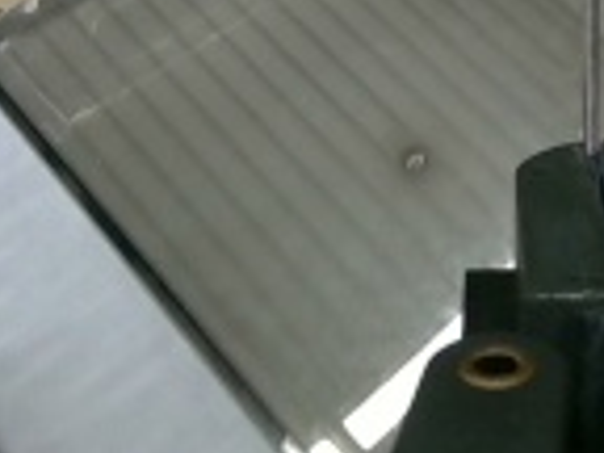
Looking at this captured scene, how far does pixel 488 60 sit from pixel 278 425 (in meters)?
0.123

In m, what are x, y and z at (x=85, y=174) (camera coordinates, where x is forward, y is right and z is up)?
(0.278, -0.058, 0.016)

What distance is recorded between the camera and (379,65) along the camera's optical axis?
280 millimetres

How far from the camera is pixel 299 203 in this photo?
26.5 centimetres

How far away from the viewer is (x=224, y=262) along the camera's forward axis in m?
0.261

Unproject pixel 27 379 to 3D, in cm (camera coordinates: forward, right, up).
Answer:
(25.9, -6.7, -3.8)

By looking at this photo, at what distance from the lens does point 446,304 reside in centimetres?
24.4

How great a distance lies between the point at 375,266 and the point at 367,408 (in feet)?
0.127

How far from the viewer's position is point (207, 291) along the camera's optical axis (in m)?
0.257

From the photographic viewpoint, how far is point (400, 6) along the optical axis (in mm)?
288

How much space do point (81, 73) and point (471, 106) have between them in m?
0.118

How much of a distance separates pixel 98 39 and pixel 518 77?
0.426 ft

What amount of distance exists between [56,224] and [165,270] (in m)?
0.036

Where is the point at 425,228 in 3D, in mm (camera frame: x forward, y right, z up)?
(255, 35, -1)

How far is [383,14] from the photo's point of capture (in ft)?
0.943

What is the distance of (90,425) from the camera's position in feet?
0.823

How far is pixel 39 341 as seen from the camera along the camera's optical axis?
0.861ft
